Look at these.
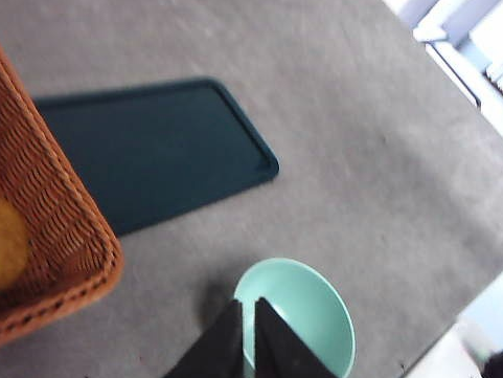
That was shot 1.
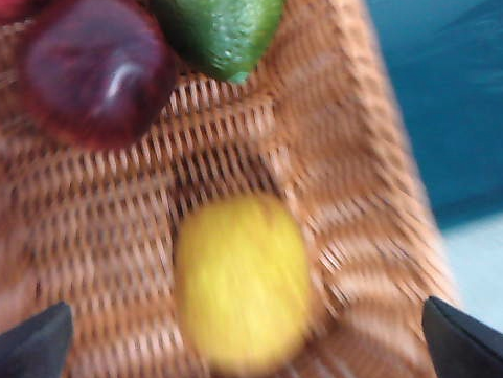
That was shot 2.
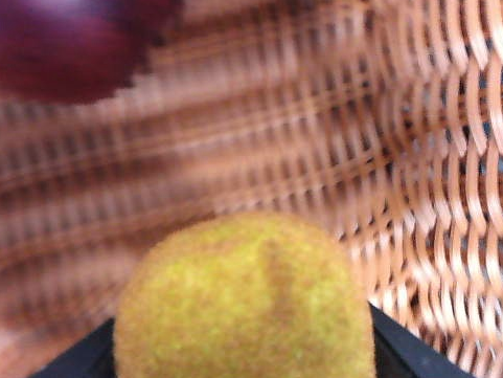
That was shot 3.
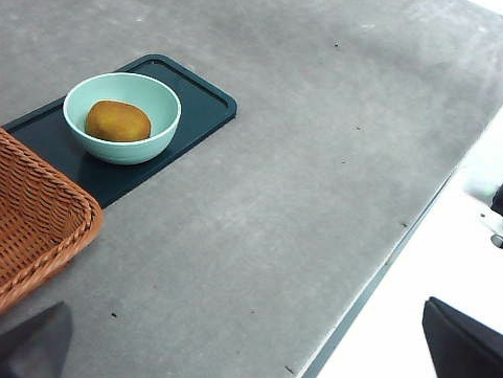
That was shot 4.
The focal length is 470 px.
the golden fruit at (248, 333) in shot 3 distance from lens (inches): 3.2
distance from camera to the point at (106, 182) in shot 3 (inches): 5.4
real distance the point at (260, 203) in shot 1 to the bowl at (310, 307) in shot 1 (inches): 5.4
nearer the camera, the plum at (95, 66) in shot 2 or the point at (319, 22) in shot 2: plum at (95, 66) in shot 2
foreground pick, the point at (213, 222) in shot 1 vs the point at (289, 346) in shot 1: point at (289, 346) in shot 1
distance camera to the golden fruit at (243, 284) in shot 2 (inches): 6.9
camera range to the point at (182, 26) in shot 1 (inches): 25.9
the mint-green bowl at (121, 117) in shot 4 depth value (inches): 20.1
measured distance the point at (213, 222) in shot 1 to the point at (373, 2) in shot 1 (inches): 29.5
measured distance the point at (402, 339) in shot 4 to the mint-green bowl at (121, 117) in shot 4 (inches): 14.1
